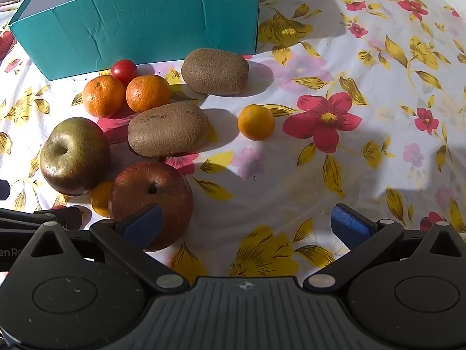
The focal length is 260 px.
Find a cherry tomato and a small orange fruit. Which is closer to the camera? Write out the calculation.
Cherry tomato: pixel (124, 69), depth ≈ 24.5 cm
Small orange fruit: pixel (256, 120), depth ≈ 22.0 cm
Depths: 22.0 < 24.5
Closer to the camera: small orange fruit
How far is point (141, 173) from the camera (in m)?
0.175
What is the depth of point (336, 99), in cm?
25.9
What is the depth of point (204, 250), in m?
0.194
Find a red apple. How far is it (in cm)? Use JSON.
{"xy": [152, 181], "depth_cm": 17.4}
